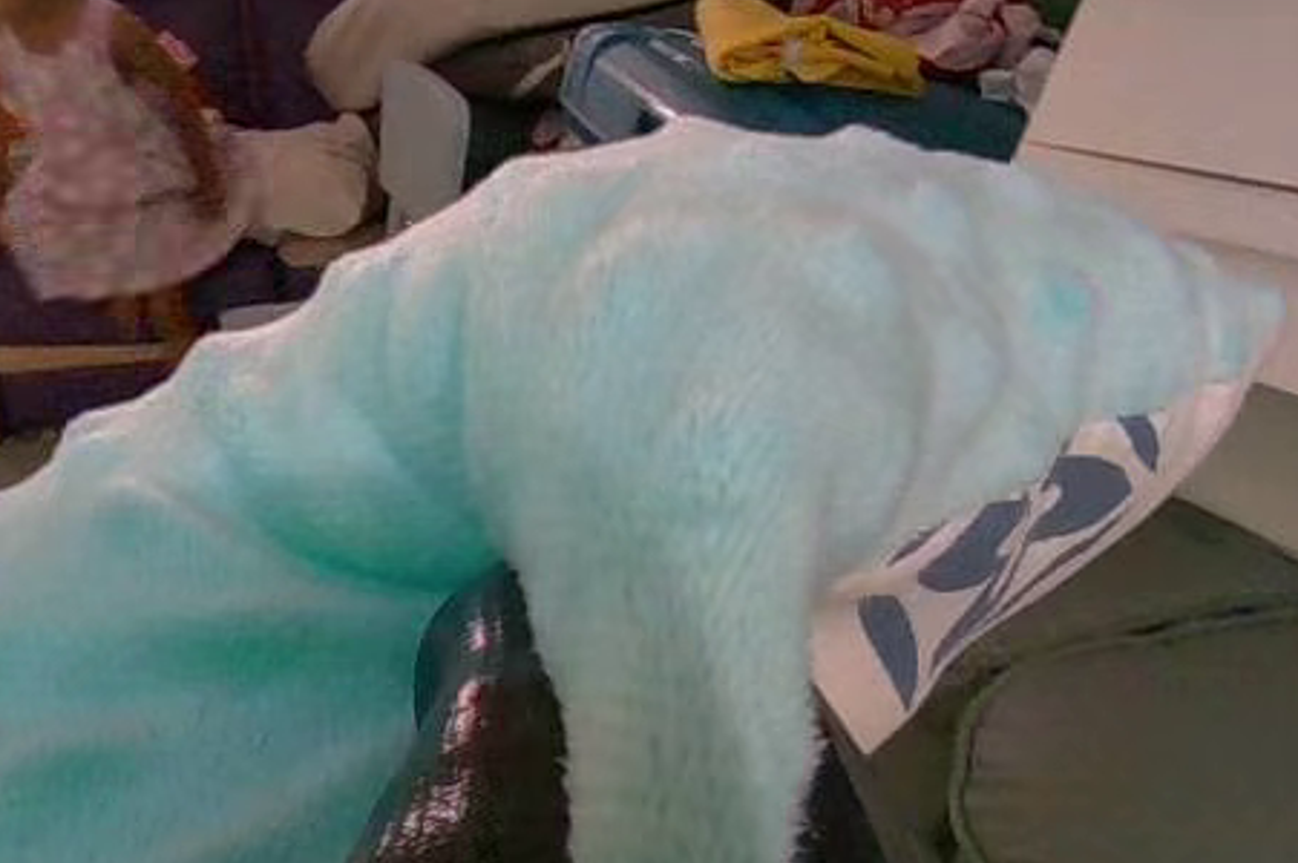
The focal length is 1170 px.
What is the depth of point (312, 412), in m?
0.112
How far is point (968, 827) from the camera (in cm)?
51.9
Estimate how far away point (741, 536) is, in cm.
6.4
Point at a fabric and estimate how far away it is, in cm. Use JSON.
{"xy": [755, 41], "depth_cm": 91.6}
